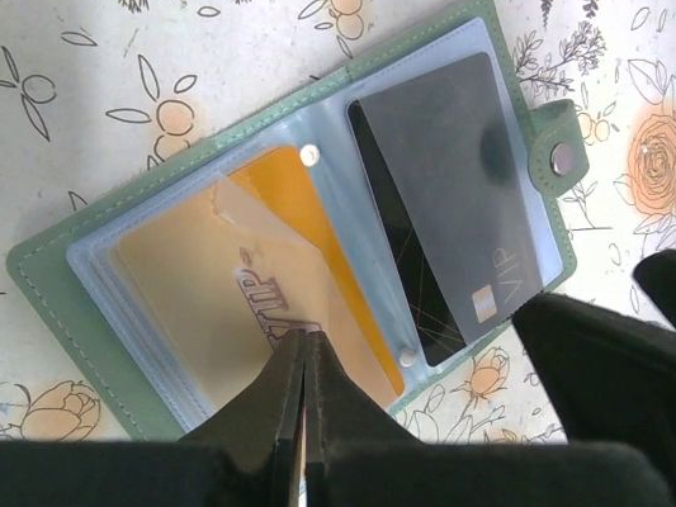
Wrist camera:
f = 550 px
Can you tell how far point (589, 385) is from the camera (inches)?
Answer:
About 4.4 inches.
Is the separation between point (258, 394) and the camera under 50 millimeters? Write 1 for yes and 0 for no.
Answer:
0
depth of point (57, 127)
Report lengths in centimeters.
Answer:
Maybe 12.6 centimeters.
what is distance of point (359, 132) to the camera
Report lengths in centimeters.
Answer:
Roughly 16.1 centimeters from the viewpoint.
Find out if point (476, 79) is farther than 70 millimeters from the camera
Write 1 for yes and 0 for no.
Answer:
1
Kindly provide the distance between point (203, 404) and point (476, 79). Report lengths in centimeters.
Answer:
Around 13.0 centimeters, point to point.
